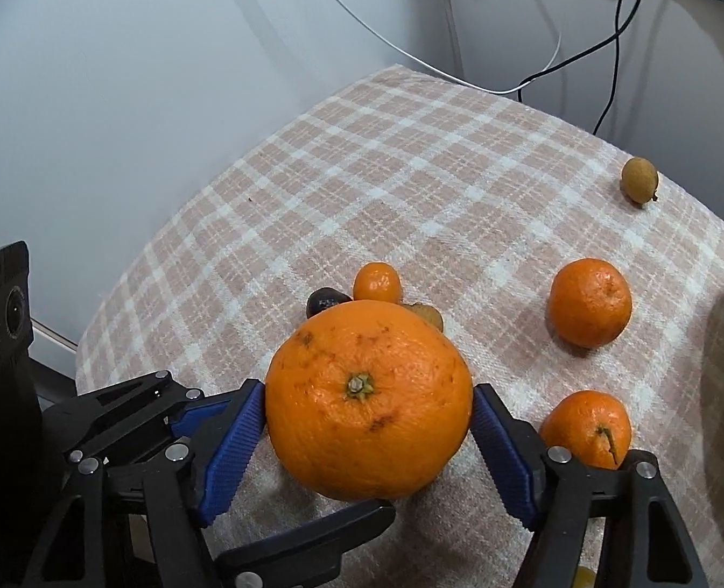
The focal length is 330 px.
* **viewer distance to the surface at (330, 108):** 29 cm
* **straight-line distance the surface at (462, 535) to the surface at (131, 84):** 36 cm
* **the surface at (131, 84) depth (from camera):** 18 cm
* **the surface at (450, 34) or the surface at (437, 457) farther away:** The surface at (450, 34)
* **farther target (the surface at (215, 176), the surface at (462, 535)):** The surface at (215, 176)
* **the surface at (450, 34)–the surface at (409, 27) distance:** 8 cm
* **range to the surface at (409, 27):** 31 cm
